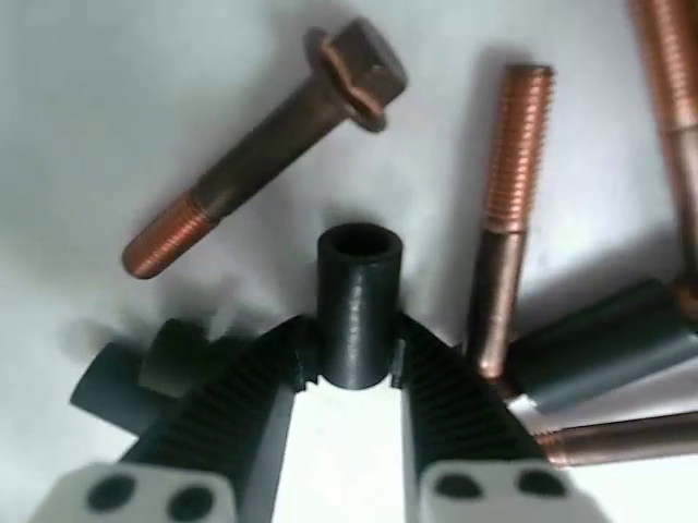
- the black sleeve near (360, 300) longest visible dimension: 4.1 centimeters
- the black sleeve near (360, 300) physical width: 1.8 centimeters
- 3D distance between the hex-headed bolt near (267, 147) and the black sleeve near (360, 300): 3.7 centimeters
- distance camera to the hex-headed bolt near (267, 147): 9.9 centimeters
